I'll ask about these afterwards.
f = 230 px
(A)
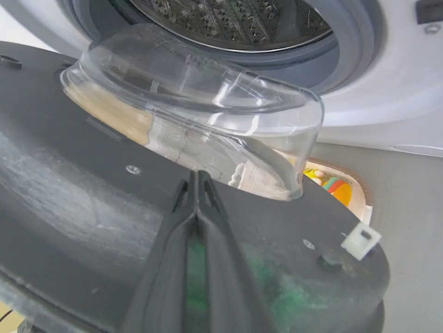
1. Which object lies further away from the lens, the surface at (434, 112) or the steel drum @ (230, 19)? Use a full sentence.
Seen from the camera, of the surface at (434, 112) and the steel drum @ (230, 19) the further one is the steel drum @ (230, 19).
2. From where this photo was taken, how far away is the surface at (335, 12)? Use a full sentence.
The camera sees the surface at (335, 12) at a depth of 16.3 centimeters.
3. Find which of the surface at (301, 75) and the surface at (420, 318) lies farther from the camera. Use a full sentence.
In terms of distance to the camera, between the surface at (301, 75) and the surface at (420, 318) the larger belongs to the surface at (420, 318).
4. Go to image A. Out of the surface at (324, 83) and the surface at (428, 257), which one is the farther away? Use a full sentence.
Of the surface at (324, 83) and the surface at (428, 257), the one farther from the camera is the surface at (428, 257).
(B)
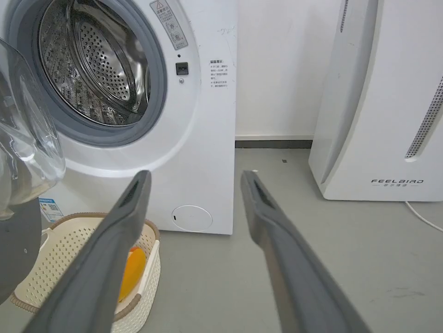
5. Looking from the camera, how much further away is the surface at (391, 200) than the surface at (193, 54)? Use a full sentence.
Behind the surface at (193, 54), at a greater camera distance, sits the surface at (391, 200), by 38.1 centimeters.
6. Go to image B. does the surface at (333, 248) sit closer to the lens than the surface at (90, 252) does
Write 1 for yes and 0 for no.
0
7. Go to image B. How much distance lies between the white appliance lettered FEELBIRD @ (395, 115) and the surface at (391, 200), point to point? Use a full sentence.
The direct distance between the white appliance lettered FEELBIRD @ (395, 115) and the surface at (391, 200) works out to 31.4 centimeters.
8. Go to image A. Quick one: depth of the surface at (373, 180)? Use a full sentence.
Looking through the camera, the surface at (373, 180) is about 56.7 centimeters away.
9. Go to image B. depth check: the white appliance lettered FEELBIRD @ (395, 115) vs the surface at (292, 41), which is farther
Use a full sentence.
Of the white appliance lettered FEELBIRD @ (395, 115) and the surface at (292, 41), the one farther from the camera is the surface at (292, 41).
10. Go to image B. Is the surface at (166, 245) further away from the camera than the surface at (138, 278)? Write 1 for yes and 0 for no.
1
